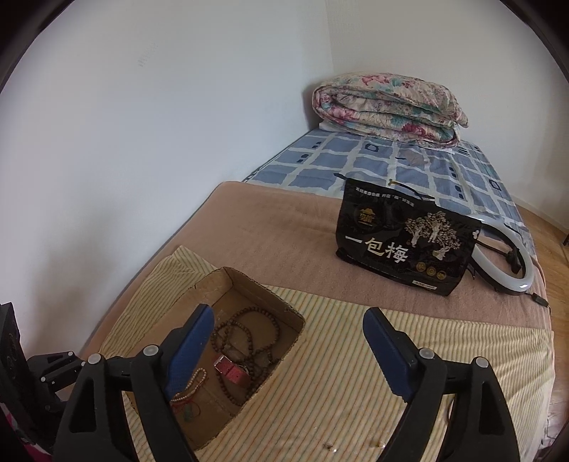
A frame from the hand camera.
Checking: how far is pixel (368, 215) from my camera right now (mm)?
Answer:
329mm
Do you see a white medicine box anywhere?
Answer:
no
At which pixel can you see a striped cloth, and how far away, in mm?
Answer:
(356, 320), 310mm
